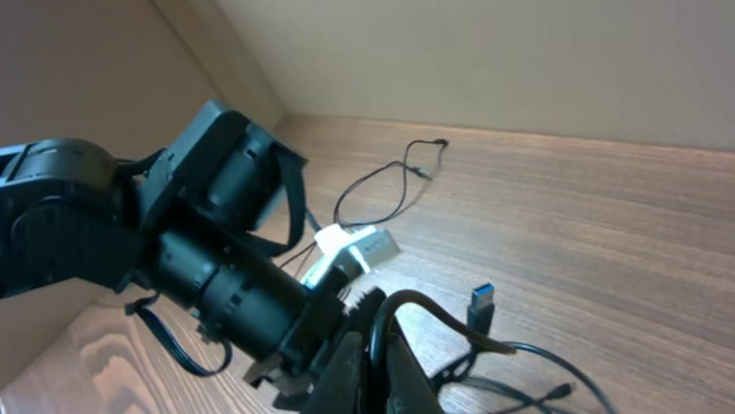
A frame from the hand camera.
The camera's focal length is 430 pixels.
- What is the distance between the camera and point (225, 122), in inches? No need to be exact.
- Approximately 10 in.
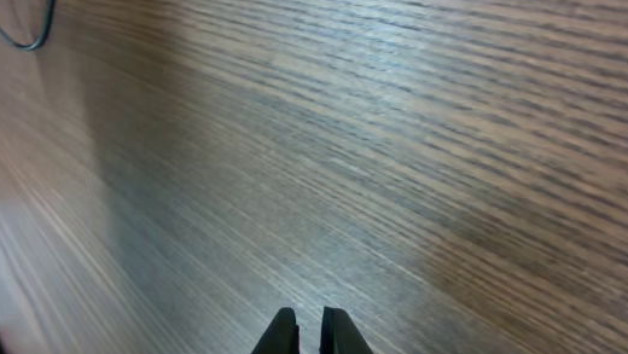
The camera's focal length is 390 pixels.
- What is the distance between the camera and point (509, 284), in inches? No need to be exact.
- Approximately 4 in.
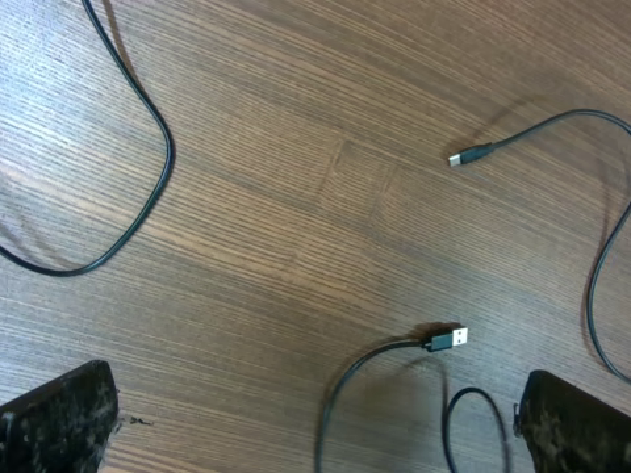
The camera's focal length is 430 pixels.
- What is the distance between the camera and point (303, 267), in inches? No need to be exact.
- Approximately 10 in.
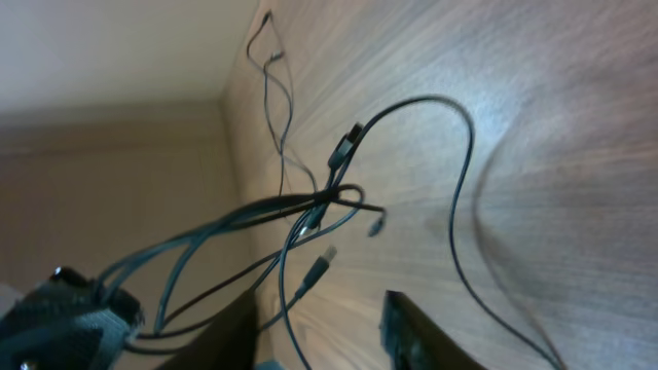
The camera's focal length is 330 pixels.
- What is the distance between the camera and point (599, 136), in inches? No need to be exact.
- Approximately 7 in.
